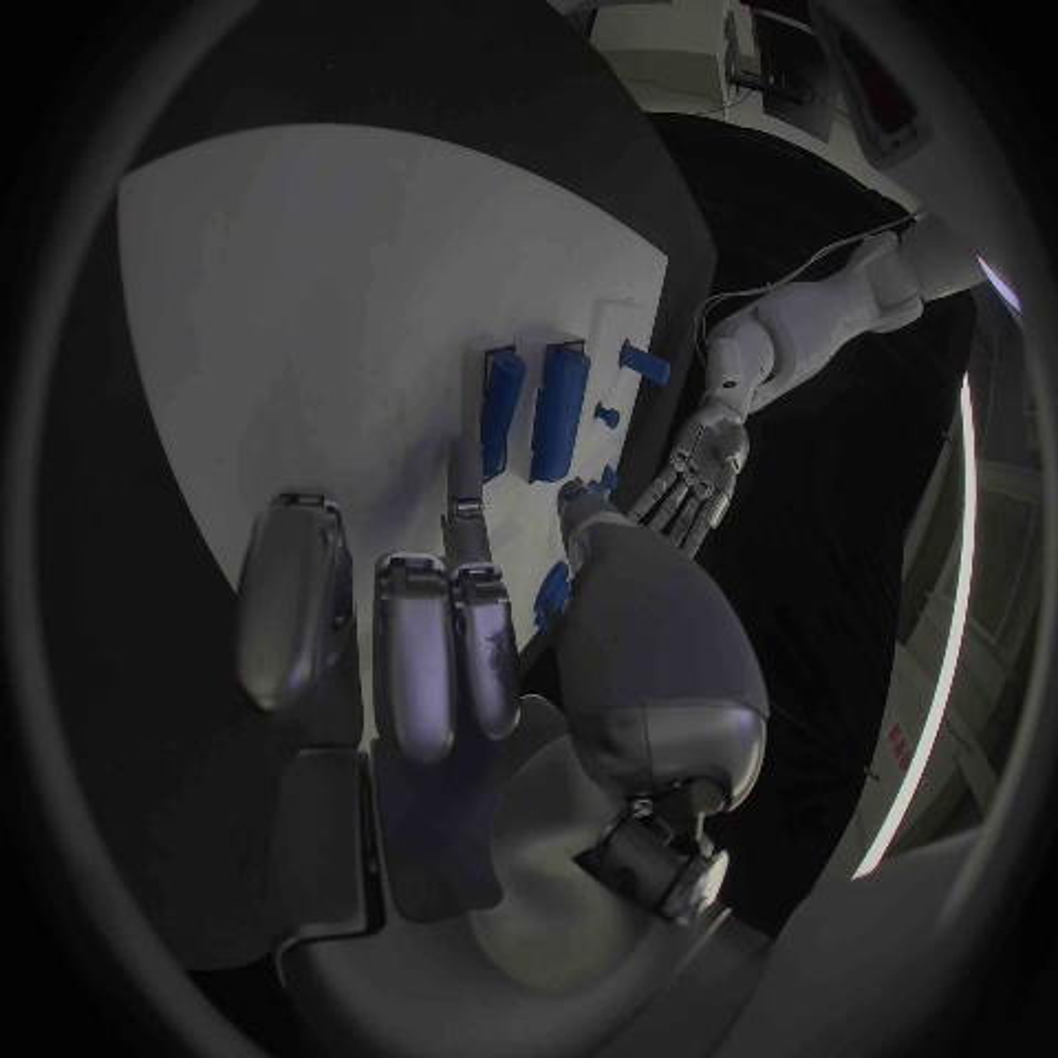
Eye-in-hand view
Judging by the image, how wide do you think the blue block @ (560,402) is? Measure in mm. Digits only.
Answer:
25
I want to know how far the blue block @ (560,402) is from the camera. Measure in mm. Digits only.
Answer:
151
